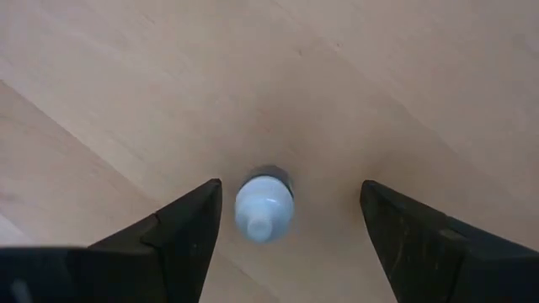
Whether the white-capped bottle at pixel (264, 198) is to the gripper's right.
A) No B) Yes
A) No
